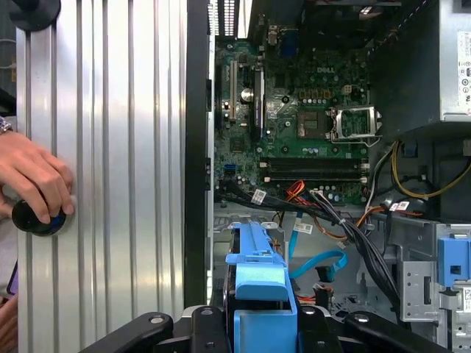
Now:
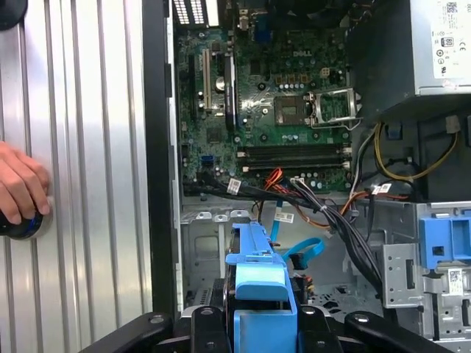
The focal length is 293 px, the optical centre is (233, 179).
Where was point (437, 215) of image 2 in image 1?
[455, 236]
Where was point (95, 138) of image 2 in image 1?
[122, 140]
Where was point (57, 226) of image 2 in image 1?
[78, 226]
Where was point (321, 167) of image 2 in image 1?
[339, 181]
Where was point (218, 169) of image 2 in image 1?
[240, 178]
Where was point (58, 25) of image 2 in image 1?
[89, 29]
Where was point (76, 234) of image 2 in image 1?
[96, 234]
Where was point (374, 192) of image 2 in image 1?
[391, 208]
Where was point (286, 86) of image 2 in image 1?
[309, 101]
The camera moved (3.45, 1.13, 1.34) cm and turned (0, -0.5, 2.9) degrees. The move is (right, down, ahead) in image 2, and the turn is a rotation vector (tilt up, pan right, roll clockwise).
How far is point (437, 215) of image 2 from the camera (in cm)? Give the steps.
In image 1: (455, 236)
Lens distortion: small
Corrected for the turn = (455, 236) rotated by (0, 0.5, -2.9) degrees = (462, 225)
Disparity in x = 462 − 437 = 25 px
Pixels from centre = 462 − 233 = 229 px
Depth = (focal length × move right − pixels from centre × move ahead) ÷ disparity = (293 × 3.45 − 229 × 1.34) ÷ 25 = (1010.85 − 306.86) ÷ 25 = 703.99 ÷ 25 = 28.2 cm
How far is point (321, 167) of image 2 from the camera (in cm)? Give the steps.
In image 1: (339, 181)
Lens distortion: small
Corrected for the turn = (339, 181) rotated by (0, 0.5, -2.9) degrees = (342, 176)
Disparity in x = 342 − 321 = 21 px
Pixels from centre = 342 − 233 = 109 px
Depth = (focal length × move right − pixels from centre × move ahead) ÷ disparity = (293 × 3.45 − 109 × 1.34) ÷ 21 = (1010.85 − 146.06) ÷ 21 = 864.79 ÷ 21 = 41.2 cm
